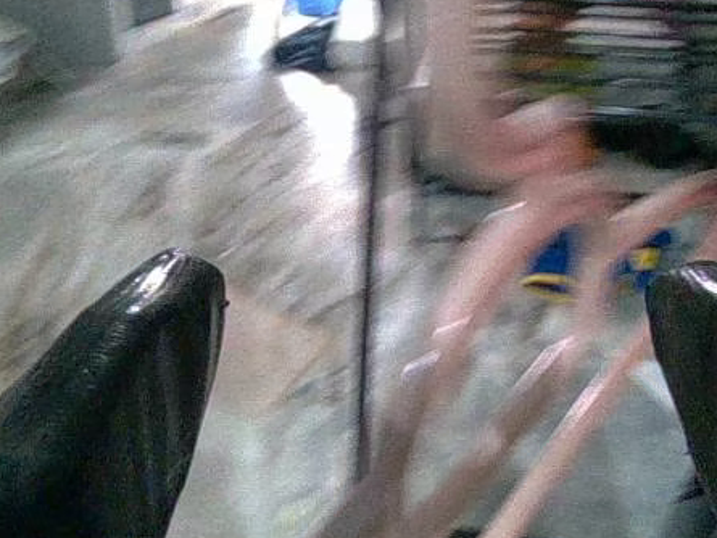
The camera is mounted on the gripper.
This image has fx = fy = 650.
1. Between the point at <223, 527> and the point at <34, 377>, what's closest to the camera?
The point at <34, 377>.
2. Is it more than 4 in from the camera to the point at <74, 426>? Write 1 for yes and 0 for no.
0
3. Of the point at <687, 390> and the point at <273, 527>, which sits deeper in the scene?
The point at <273, 527>.
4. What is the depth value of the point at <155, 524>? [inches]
3 in.
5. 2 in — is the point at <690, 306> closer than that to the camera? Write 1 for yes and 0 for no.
0
